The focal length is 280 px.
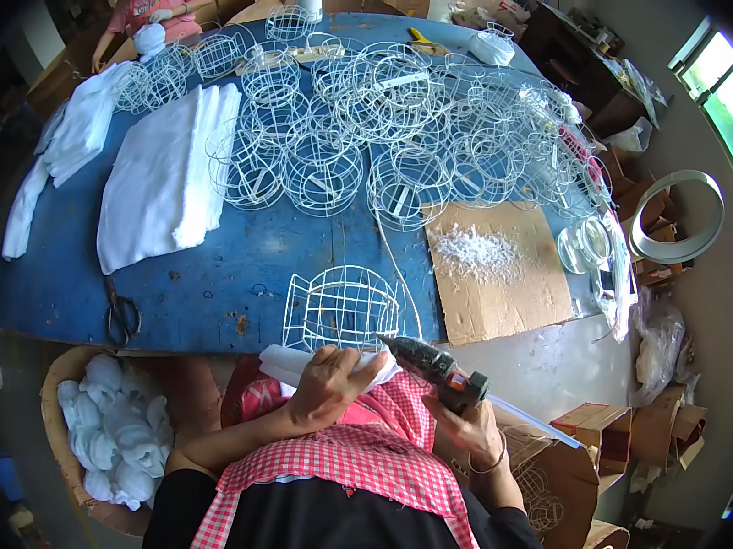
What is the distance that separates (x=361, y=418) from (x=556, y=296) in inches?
17.91

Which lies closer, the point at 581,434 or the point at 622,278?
the point at 622,278

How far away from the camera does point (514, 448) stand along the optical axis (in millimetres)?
514

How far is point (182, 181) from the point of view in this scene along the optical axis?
1.335ft

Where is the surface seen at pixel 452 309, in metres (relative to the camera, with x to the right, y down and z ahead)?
(0.147, 0.059, 0.464)

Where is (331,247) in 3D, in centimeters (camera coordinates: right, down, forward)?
(-6.0, -4.7, 48.1)

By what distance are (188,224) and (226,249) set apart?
0.277 feet

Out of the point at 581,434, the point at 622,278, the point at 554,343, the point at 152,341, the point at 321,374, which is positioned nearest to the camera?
the point at 321,374

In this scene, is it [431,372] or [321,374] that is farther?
[321,374]

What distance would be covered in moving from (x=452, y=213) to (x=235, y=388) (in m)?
0.531

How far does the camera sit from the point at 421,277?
481 mm

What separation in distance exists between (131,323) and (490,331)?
0.665 m

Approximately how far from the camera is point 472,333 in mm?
451

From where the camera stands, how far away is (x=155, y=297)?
1.368 ft

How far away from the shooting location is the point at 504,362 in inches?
45.11

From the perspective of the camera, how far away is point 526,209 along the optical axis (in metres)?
0.545

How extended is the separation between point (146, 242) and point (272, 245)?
9.44 inches

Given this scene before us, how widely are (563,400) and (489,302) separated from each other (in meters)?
1.194

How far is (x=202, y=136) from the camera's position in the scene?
0.440 meters

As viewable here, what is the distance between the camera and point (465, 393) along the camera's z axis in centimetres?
23.3

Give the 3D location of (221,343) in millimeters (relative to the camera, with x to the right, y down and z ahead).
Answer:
(-242, 114, 416)

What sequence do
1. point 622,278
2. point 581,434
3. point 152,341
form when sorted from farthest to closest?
point 581,434, point 622,278, point 152,341

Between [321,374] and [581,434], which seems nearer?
[321,374]
